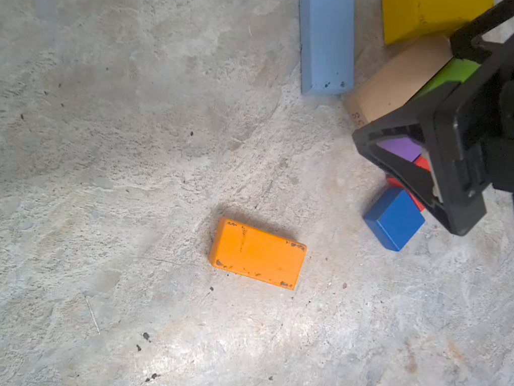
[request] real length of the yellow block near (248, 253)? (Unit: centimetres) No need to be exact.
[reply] About 6 centimetres, I think.
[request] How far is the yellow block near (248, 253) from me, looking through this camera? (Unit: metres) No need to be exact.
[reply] Maybe 0.21 metres.
